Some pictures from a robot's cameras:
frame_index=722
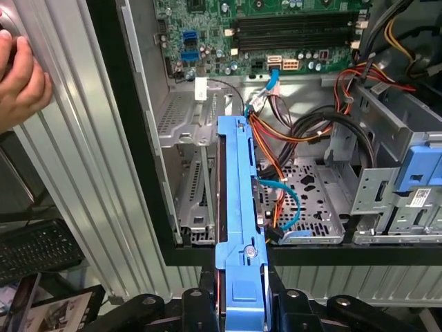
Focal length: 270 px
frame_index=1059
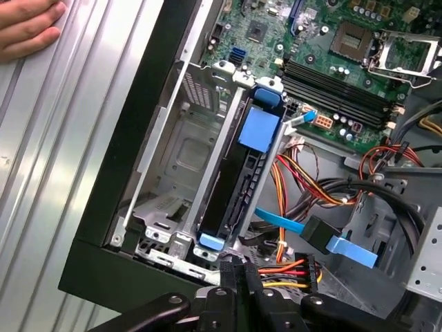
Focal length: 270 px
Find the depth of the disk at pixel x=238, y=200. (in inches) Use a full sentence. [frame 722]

The distance from the camera to the disk at pixel x=238, y=200 is 6.0 in.

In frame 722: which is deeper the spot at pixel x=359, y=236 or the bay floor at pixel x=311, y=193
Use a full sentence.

Of the spot at pixel x=359, y=236 and the bay floor at pixel x=311, y=193, the more distant from the viewpoint is the bay floor at pixel x=311, y=193.

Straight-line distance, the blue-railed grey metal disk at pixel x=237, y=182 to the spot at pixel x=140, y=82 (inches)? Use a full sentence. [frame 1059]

The Euclidean distance from the blue-railed grey metal disk at pixel x=237, y=182 to the spot at pixel x=140, y=82 measures 3.6 in.

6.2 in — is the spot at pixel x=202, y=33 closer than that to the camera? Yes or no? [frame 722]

no

